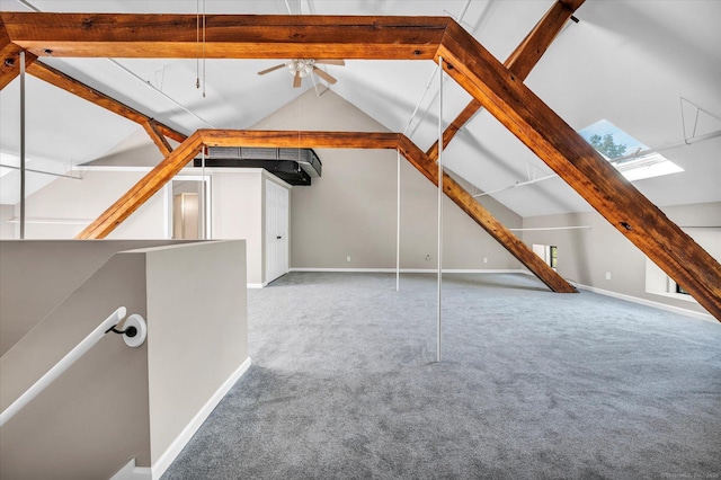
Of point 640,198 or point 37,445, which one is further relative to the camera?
point 640,198

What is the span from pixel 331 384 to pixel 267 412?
0.48 m

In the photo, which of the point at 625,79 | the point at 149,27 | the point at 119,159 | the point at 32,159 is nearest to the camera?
the point at 149,27

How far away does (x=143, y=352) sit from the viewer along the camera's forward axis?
1.33 meters

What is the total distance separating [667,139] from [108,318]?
15.2 feet

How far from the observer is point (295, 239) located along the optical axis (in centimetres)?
804

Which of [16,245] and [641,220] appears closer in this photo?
[16,245]

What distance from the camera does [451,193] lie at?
524cm

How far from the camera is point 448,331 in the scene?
334cm

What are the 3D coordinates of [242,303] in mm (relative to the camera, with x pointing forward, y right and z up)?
(2465, -899, -486)

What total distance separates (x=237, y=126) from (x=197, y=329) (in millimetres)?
7165

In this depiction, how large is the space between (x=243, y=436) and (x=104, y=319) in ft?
2.91

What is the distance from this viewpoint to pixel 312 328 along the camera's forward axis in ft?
11.4

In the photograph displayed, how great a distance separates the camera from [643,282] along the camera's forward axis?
179 inches

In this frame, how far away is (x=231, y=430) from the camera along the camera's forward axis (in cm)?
170

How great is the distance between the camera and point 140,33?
223cm

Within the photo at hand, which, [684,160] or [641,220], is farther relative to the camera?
[684,160]

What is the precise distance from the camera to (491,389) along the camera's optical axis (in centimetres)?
215

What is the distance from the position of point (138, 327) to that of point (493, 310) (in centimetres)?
398

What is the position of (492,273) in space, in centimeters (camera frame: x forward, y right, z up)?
(786, 323, -81)

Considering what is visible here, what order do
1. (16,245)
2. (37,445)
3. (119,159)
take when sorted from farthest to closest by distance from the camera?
(119,159), (16,245), (37,445)

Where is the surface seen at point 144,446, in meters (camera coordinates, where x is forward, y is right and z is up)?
(1.34, -0.89, -0.86)

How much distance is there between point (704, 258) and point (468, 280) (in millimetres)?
4619
